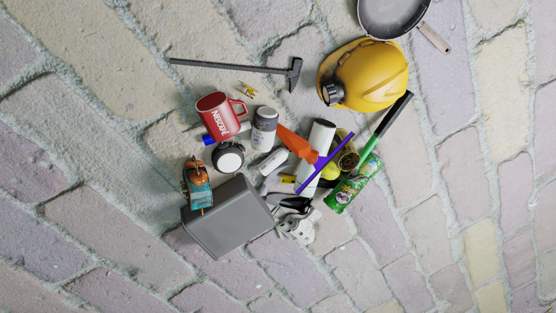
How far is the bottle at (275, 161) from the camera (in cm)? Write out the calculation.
Edge pixels: (259, 172), (288, 149)
True size ≈ 10.6 cm
Size in the image = √((288 − 259)² + (172 − 149)²) = 37 px
Focal length ≈ 400 px
Depth = focal length × true size ÷ size in the image = 400 × 10.6 ÷ 37 = 114.6 cm
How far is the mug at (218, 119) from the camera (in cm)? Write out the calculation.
Edge pixels: (212, 92), (235, 135)
True size ≈ 12.2 cm
Size in the image = √((235 − 212)² + (135 − 92)²) = 49 px
Depth = focal length × true size ÷ size in the image = 400 × 12.2 ÷ 49 = 99.6 cm
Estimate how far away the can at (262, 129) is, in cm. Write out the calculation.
Edge pixels: (268, 106), (259, 151)
True size ≈ 12.5 cm
Size in the image = √((268 − 259)² + (151 − 106)²) = 46 px
Depth = focal length × true size ÷ size in the image = 400 × 12.5 ÷ 46 = 108.7 cm
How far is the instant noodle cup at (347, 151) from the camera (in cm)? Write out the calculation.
Edge pixels: (336, 129), (355, 168)
True size ≈ 12.7 cm
Size in the image = √((355 − 336)² + (168 − 129)²) = 43 px
Depth = focal length × true size ÷ size in the image = 400 × 12.7 ÷ 43 = 118.1 cm
